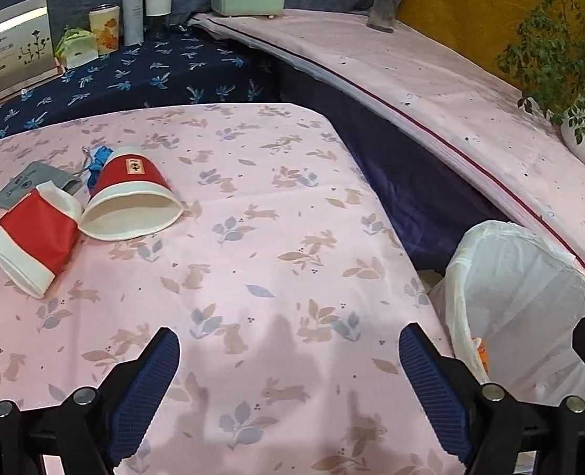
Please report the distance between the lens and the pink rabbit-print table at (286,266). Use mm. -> 247
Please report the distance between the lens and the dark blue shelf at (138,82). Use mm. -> 534
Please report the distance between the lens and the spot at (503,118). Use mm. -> 494
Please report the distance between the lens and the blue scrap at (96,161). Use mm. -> 277
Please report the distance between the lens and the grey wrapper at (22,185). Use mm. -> 258
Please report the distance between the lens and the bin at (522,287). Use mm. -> 334
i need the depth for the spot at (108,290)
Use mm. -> 210
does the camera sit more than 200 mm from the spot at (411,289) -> yes
